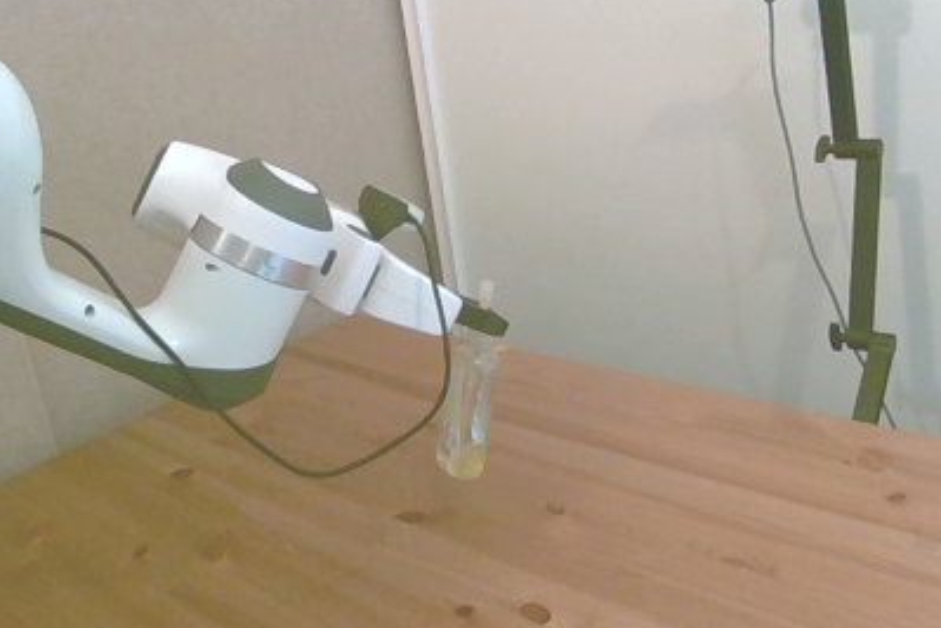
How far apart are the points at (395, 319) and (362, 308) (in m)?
0.028
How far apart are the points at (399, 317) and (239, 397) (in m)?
0.143
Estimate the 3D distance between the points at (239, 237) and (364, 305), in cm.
13.5
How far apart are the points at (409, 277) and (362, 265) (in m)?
0.039
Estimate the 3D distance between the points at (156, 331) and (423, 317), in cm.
21.1
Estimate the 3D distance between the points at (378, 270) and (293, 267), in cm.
9.6
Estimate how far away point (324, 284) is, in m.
0.746
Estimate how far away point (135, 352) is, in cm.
61.1
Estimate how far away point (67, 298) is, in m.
0.569
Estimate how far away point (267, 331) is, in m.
0.660
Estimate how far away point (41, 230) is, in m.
0.538
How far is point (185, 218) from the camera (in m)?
0.674
